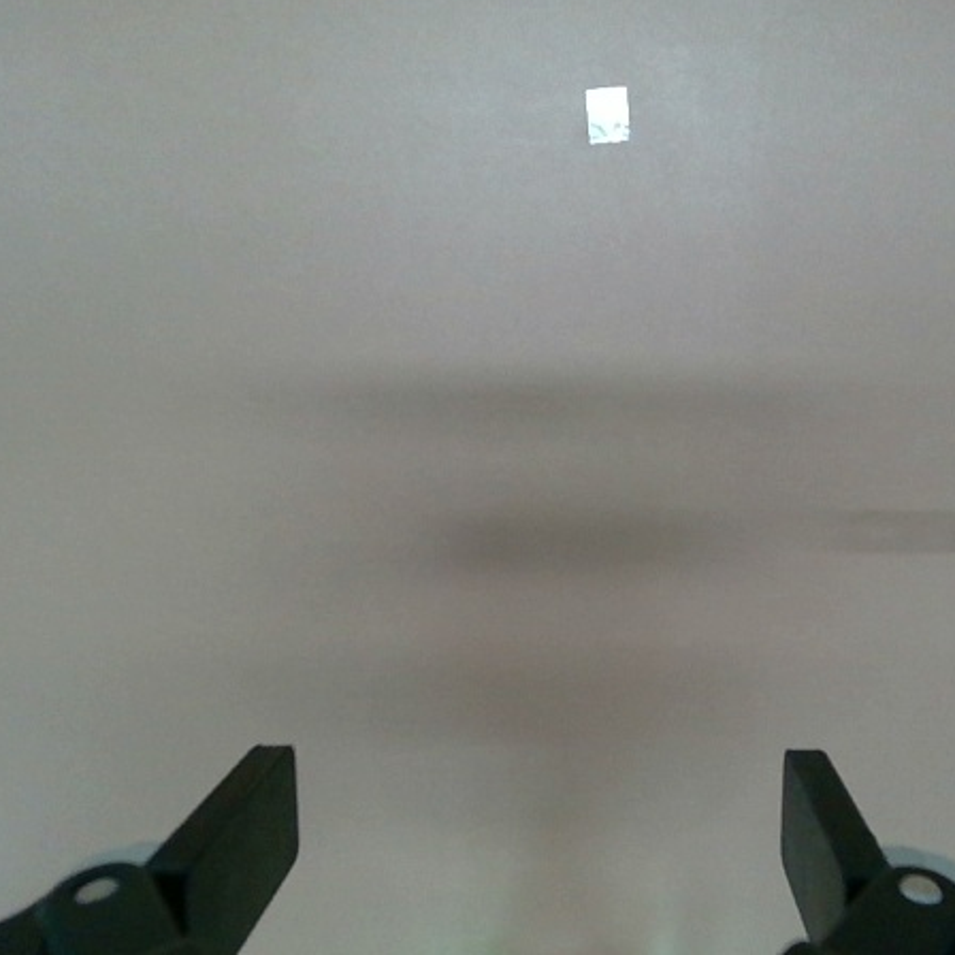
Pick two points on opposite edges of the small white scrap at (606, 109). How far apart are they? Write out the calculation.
True size: about 3.2 cm
Endpoints: (605, 89), (610, 144)
Apparent size = sqrt((610 - 605)^2 + (144 - 89)^2) = 55 px
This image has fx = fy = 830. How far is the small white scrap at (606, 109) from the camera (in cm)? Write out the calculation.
Distance = focal length * true size / apparent size = 830 * 3.2 / 55 = 48.3 cm
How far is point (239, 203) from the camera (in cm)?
50.5
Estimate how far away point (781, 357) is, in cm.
53.2
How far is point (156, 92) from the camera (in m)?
0.489
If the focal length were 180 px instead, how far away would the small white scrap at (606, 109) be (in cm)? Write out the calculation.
Distance = focal length * true size / apparent size = 180 * 3.2 / 55 = 10.5 cm
